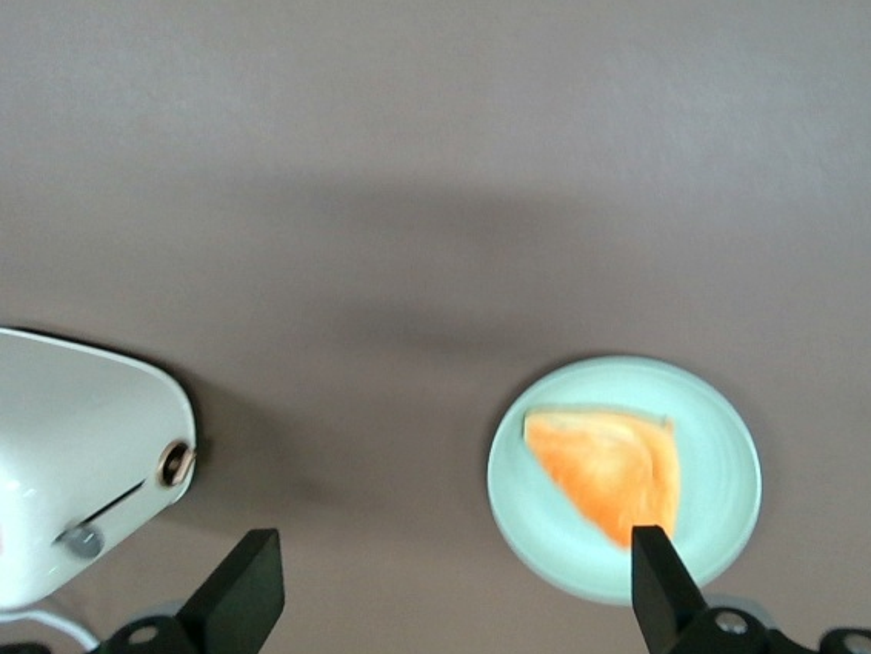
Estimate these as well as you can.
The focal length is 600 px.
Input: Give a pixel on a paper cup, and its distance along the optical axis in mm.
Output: I don't see any paper cup in this image.
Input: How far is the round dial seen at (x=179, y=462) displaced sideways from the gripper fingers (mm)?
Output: 255 millimetres to the left or so.
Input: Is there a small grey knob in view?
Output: yes
